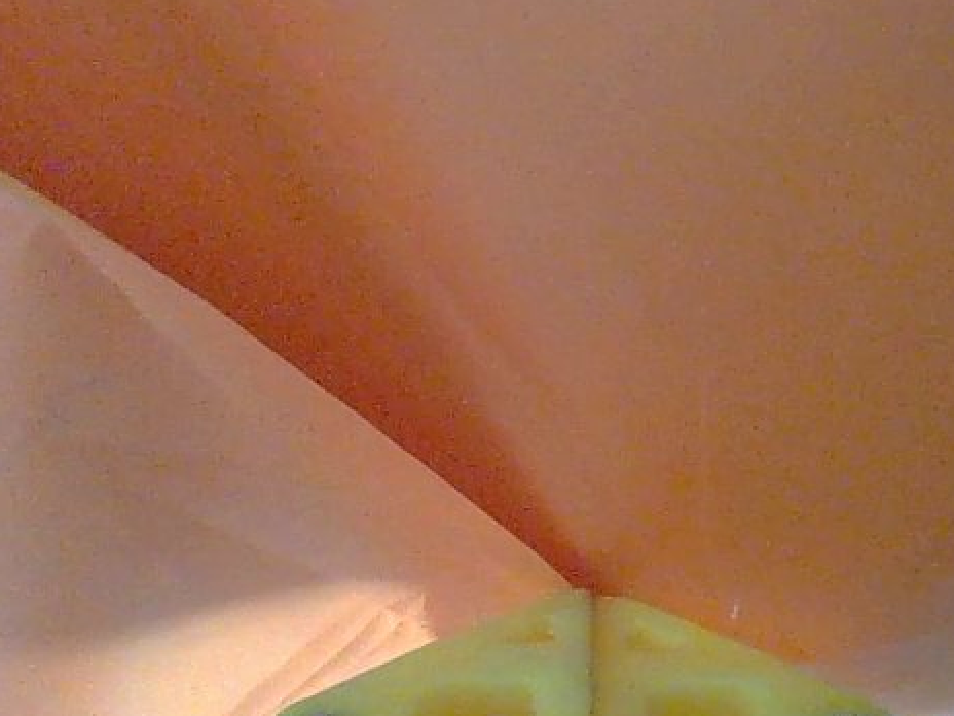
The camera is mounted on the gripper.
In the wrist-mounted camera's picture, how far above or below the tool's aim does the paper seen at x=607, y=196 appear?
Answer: 5.1 cm up
